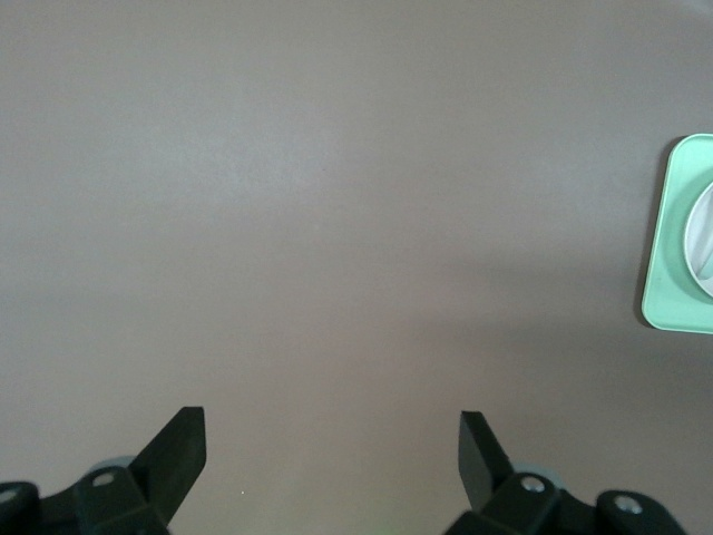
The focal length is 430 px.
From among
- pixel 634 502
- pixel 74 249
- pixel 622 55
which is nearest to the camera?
pixel 634 502

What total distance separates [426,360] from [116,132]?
54.4 cm

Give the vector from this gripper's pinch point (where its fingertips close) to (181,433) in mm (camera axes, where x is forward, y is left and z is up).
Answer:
(-31, 45, 12)

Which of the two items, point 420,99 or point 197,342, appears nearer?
point 420,99

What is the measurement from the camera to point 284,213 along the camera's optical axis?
60.6 centimetres

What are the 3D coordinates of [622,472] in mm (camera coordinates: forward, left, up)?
(635, -389, -296)

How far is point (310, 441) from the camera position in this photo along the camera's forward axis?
65.3 cm

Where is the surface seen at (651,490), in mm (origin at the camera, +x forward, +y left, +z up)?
(637, -433, -325)

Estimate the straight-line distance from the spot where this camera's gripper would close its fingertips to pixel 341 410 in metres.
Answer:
0.501

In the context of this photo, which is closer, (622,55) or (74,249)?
(622,55)

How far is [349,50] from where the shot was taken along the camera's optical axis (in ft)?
1.874

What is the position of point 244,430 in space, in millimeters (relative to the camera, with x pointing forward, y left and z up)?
(656, 176, -242)

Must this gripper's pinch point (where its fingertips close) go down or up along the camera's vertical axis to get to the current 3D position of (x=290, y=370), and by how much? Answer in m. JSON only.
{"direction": "down", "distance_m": 0.083}

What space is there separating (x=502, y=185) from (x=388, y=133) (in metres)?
0.172

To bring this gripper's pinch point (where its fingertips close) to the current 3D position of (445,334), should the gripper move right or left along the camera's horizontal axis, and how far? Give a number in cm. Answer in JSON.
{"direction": "right", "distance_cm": 13.2}

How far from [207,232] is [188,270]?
0.063 metres

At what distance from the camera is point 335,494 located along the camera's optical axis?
0.664 metres

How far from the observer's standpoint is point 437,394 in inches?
24.91

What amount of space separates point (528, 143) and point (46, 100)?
667mm

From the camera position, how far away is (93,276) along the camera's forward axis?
2.070ft

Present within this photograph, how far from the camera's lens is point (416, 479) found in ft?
2.144

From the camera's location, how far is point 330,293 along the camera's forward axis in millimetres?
619

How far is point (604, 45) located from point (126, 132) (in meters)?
0.653

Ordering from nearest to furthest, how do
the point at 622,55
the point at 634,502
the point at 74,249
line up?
the point at 634,502 < the point at 622,55 < the point at 74,249

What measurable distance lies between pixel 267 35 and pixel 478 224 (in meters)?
0.381

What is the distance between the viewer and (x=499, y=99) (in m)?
0.572
